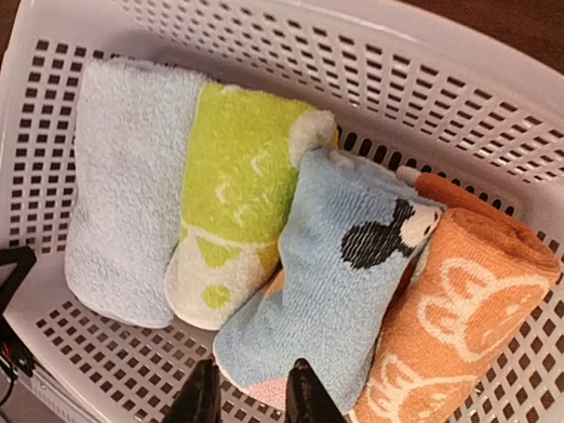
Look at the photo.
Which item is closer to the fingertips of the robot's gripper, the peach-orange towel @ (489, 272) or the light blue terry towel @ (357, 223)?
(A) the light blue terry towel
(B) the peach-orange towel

(A) the light blue terry towel

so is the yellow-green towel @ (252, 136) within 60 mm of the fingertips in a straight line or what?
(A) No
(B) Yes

(A) No

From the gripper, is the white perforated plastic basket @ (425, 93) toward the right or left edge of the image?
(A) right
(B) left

(A) right

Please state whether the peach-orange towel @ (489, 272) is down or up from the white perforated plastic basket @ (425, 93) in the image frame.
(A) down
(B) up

(A) down

